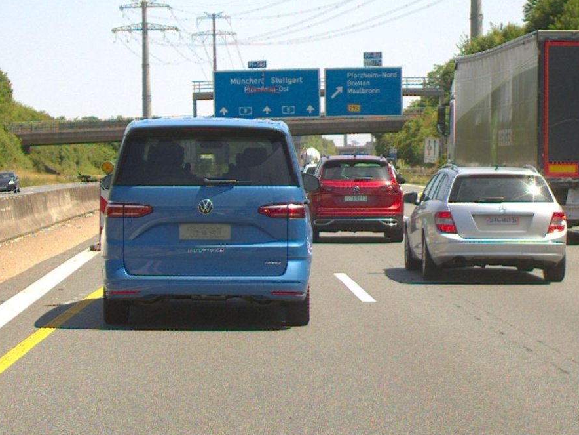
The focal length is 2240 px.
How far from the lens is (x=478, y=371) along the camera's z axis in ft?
53.0

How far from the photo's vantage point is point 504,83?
162 ft

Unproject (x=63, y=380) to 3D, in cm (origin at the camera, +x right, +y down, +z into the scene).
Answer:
(-153, 110, 1523)

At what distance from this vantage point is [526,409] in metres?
13.8

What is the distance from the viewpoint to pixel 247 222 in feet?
64.1

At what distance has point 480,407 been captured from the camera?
13.8 m

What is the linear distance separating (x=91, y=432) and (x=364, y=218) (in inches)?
1131

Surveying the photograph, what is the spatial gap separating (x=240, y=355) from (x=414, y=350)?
1.56 m

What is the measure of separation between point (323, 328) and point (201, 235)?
4.73 feet

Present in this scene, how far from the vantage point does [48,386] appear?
14831 mm

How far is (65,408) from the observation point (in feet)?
44.5

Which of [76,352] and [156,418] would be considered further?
[76,352]

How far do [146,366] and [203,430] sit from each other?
382 centimetres

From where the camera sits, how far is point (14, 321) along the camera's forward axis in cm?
2042

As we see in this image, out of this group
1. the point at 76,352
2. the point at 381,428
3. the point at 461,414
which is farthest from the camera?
the point at 76,352

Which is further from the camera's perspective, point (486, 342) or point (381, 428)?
point (486, 342)

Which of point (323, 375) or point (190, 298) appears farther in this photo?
point (190, 298)

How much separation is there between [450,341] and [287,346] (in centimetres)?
144

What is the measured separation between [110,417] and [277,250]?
6.59 meters

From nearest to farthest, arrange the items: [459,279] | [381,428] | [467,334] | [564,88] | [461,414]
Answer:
[381,428] < [461,414] < [467,334] < [459,279] < [564,88]

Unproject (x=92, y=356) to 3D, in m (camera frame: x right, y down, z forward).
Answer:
(-1.50, 1.05, 17.04)

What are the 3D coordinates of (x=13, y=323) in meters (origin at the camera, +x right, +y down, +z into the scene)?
(-2.52, 0.96, 20.45)

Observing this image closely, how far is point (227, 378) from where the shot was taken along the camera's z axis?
15.6 meters
